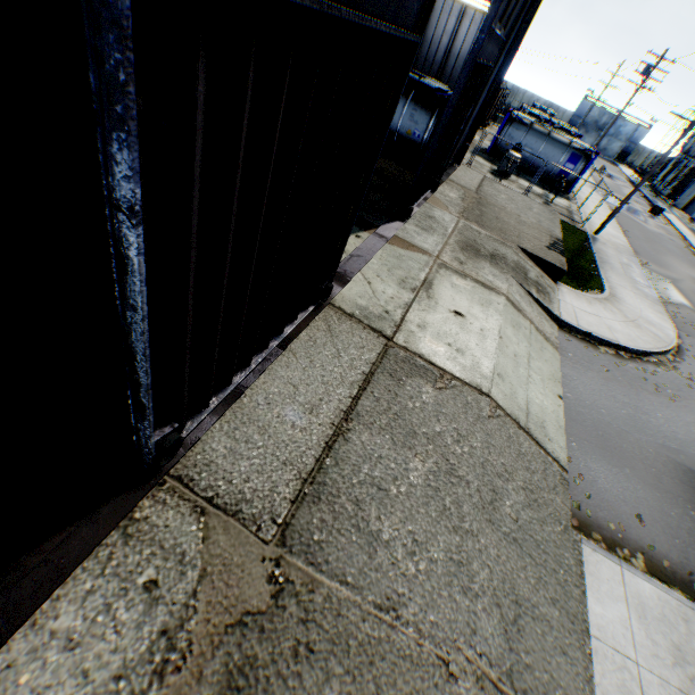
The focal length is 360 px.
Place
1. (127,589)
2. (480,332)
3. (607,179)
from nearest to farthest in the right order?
(127,589), (480,332), (607,179)

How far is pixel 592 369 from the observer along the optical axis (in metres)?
10.6

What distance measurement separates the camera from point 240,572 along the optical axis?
3.85 m

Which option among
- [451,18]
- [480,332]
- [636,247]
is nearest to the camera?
[480,332]

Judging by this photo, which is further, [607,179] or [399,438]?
[607,179]

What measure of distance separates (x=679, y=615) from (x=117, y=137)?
361 inches

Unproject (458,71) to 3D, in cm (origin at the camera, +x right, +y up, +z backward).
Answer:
(529, 1309, -1710)

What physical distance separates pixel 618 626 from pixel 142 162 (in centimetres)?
791

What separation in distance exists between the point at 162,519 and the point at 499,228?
49.2ft

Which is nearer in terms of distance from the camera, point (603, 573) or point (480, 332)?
point (603, 573)

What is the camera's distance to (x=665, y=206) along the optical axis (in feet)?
135

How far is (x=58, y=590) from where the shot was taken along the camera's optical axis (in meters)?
3.31

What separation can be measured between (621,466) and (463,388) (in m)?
4.36

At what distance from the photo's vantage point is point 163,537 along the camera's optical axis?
384 cm

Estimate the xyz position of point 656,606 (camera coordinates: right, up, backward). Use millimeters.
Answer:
(4849, -4065, -5738)

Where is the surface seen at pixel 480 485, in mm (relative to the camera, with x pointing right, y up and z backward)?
(2054, -2124, -5632)

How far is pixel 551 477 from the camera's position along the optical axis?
22.8 feet

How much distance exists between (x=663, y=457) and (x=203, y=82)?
11.6m

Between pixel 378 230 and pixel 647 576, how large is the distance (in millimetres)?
9458

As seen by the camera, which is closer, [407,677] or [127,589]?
[127,589]

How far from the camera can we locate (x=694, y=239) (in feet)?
104

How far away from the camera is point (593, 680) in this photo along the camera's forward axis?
4.71m

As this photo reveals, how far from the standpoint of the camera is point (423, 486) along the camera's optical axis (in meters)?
5.28
